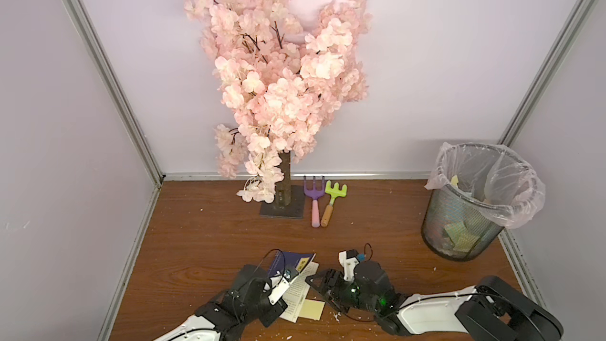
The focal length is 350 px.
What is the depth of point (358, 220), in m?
1.113
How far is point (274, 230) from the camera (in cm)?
111.3
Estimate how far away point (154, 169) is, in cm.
122.5
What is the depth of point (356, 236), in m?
1.089
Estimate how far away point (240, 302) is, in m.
0.658
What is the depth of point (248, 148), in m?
0.741
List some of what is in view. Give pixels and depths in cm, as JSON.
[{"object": "purple toy garden rake", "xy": [314, 193], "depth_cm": 118.5}, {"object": "green toy garden rake", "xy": [333, 193], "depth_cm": 118.7}, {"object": "discarded sticky notes pile", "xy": [464, 240], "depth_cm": 91.7}, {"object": "clear plastic bin liner", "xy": [496, 181], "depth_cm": 94.9}, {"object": "black mesh waste bin", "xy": [454, 226], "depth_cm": 94.1}]
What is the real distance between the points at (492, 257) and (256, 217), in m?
0.728
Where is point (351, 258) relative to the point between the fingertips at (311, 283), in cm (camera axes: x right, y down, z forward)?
9.8, -7.0, -2.9
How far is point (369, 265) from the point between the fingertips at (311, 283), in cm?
20.4
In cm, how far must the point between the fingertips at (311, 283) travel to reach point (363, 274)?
20.6
